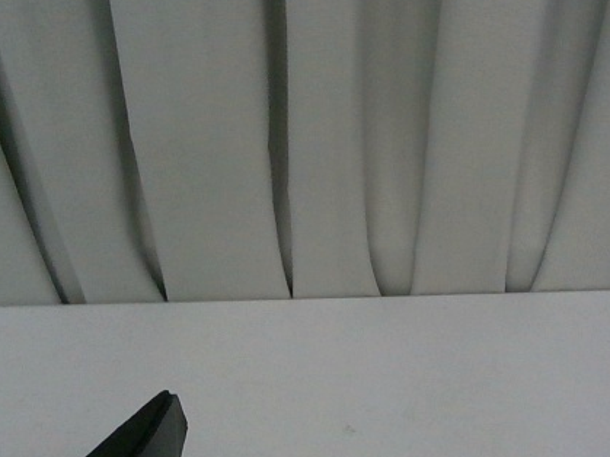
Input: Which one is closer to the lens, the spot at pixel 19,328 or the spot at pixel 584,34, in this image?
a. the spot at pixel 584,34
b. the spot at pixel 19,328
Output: a. the spot at pixel 584,34
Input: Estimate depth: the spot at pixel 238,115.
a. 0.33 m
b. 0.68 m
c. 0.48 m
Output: c. 0.48 m
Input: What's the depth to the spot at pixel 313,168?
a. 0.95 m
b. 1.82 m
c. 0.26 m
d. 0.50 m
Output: d. 0.50 m
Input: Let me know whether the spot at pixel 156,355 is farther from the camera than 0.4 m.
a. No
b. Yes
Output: b. Yes
